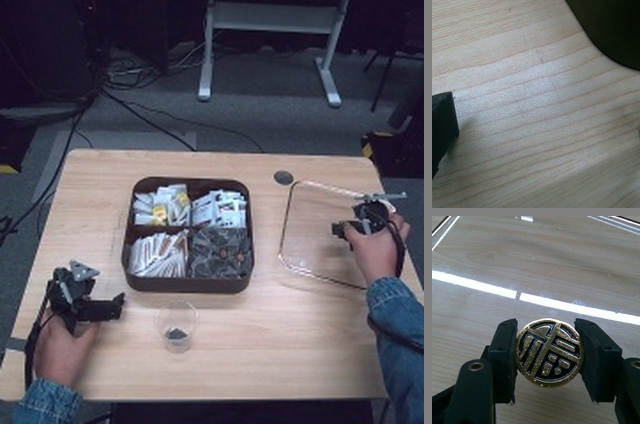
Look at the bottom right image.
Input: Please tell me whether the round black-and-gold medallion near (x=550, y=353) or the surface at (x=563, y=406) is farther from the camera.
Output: The surface at (x=563, y=406) is farther.
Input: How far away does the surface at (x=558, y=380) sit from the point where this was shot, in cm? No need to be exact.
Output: About 8 cm from the camera.
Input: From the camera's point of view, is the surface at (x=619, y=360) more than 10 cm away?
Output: nope
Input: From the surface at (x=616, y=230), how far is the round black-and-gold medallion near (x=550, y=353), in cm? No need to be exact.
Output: Just about 18 cm.
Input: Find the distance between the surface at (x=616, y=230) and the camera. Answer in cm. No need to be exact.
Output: Estimated at 20 cm.
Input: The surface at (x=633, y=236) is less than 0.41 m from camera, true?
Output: yep
